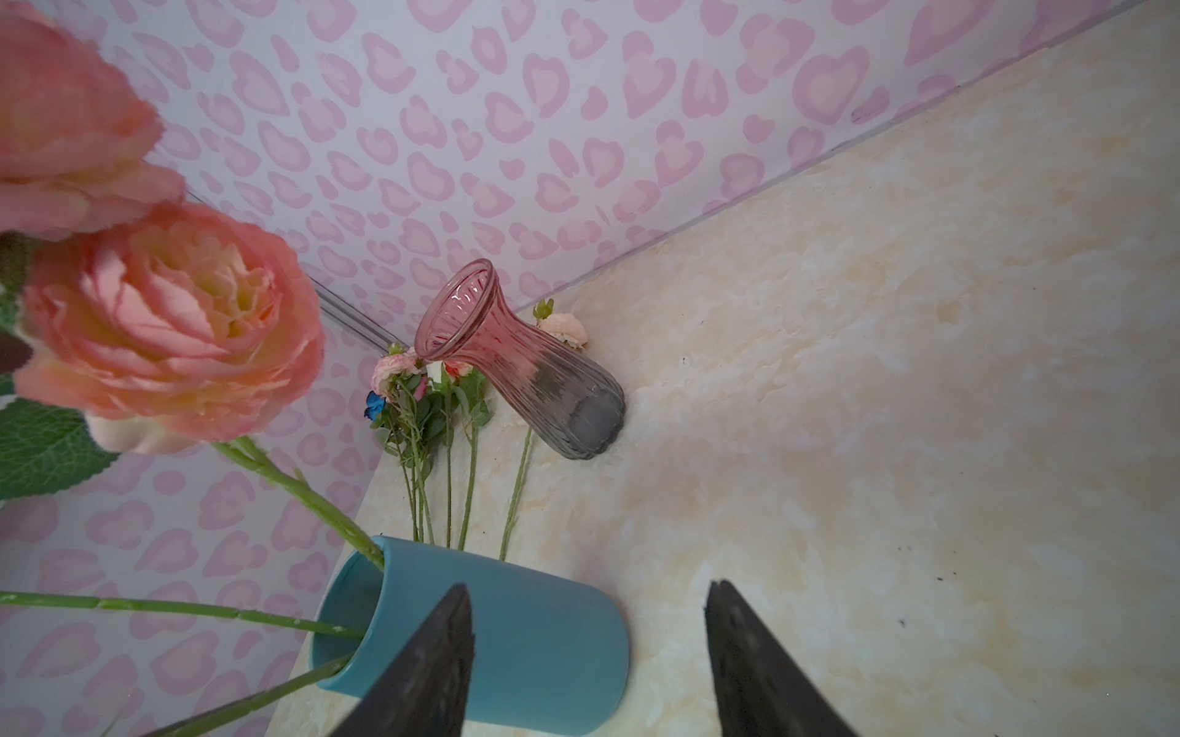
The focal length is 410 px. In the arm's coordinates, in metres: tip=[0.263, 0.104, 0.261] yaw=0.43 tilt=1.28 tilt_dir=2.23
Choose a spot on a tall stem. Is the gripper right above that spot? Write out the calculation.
Tall stem: at (346, 528)
Spot straight below the gripper: (842, 701)
Error right in the image ≈ -0.160 m
Error up in the image ≈ 0.061 m
Image right, in the arm's axes = (cos(yaw), sin(yaw)) = (cos(0.43), sin(0.43)) = (0.909, 0.417)
Image up, in the arm's axes = (-sin(yaw), cos(yaw)) = (-0.417, 0.909)
Move = error right × image right + error up × image up = -0.160 × (0.909, 0.417) + 0.061 × (-0.417, 0.909) = (-0.171, -0.011) m
Goal = tip + move = (0.263, 0.104) + (-0.171, -0.011) = (0.092, 0.093) m
Length of the move = √((-0.171)² + (-0.011)²) = 0.171 m
Lined up (within 0.02 m)? 0.171 ≥ 0.02, so no
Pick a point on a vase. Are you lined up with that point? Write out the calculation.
Vase: at (563, 392)
Spot straight below the gripper: (842, 701)
Error right in the image ≈ -0.143 m
Error up in the image ≈ 0.231 m
Image right, in the arm's axes = (cos(yaw), sin(yaw)) = (cos(0.43), sin(0.43)) = (0.909, 0.417)
Image up, in the arm's axes = (-sin(yaw), cos(yaw)) = (-0.417, 0.909)
Move = error right × image right + error up × image up = -0.143 × (0.909, 0.417) + 0.231 × (-0.417, 0.909) = (-0.226, 0.150) m
Goal = tip + move = (0.263, 0.104) + (-0.226, 0.150) = (0.037, 0.254) m
Length of the move = √((-0.226)² + 0.150²) = 0.271 m
Lined up (within 0.02 m)? 0.271 ≥ 0.02, so no
